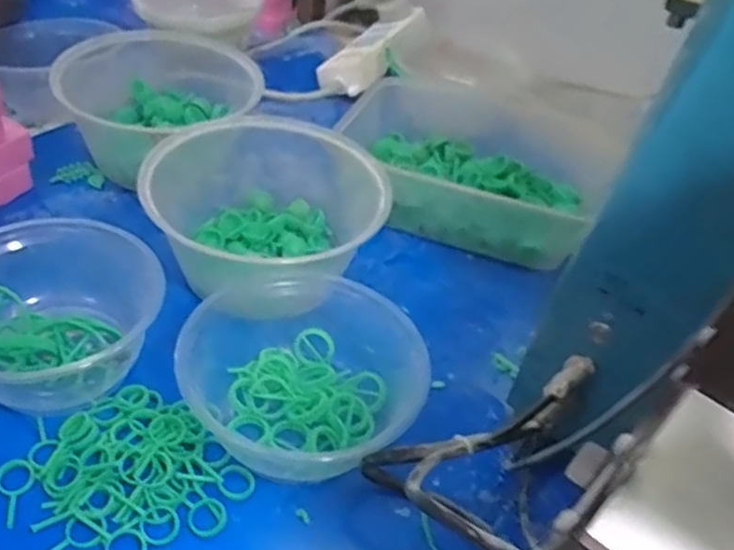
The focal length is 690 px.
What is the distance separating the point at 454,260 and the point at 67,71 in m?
0.360

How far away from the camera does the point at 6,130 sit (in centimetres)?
50.7

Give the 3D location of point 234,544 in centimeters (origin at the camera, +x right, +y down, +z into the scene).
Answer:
(-6.9, 14.1, 34.5)

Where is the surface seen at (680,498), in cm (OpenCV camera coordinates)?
(8.5, 6.2, 19.5)

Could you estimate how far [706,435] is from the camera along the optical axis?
20.8 cm

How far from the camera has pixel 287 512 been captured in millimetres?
364

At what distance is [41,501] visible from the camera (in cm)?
34.1

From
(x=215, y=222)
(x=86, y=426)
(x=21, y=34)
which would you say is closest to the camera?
(x=86, y=426)

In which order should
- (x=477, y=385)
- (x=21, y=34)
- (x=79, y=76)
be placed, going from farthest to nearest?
(x=21, y=34) → (x=79, y=76) → (x=477, y=385)

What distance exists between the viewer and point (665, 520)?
189 mm

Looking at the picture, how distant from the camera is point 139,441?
1.213 ft

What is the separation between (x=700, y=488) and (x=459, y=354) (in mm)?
279

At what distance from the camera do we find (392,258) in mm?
544

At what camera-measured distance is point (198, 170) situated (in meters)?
0.523

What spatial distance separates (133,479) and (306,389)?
11.2cm

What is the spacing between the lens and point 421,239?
1.844 ft

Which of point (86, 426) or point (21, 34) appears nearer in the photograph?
point (86, 426)

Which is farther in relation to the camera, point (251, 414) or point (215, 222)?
point (215, 222)

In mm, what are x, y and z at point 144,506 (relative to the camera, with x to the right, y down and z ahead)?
(-118, 122, 346)

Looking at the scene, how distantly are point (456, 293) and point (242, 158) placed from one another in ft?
0.645

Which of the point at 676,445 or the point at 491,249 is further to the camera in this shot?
the point at 491,249

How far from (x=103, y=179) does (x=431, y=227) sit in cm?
27.6

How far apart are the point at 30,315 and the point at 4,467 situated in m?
0.108
